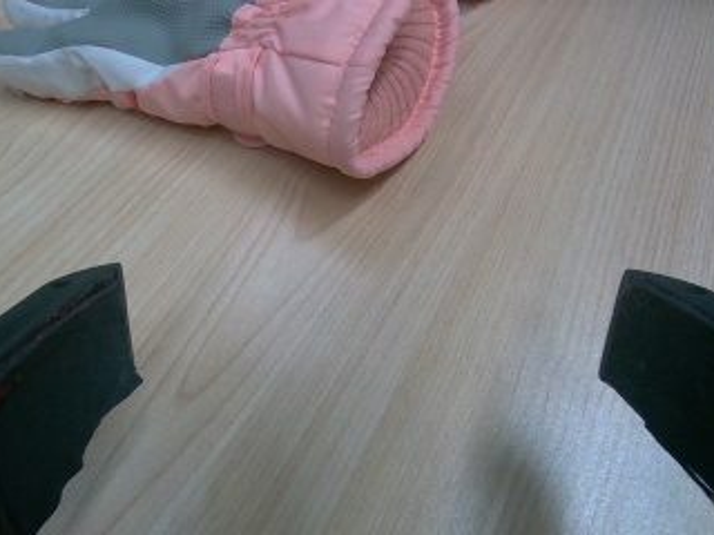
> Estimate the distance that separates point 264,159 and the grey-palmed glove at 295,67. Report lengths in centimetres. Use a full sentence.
Point 264,159 and the grey-palmed glove at 295,67 are 4.2 centimetres apart.
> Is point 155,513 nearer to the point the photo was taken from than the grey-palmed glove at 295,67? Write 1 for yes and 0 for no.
1
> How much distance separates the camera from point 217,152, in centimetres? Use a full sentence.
The range from the camera to point 217,152 is 17.9 centimetres.
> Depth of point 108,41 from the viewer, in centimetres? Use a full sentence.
In this image, the depth of point 108,41 is roughly 17.5 centimetres.
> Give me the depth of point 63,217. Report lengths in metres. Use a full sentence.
From where the picture was taken, point 63,217 is about 0.160 metres away.
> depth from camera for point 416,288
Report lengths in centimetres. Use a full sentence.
From the lens, point 416,288 is about 14.2 centimetres away.
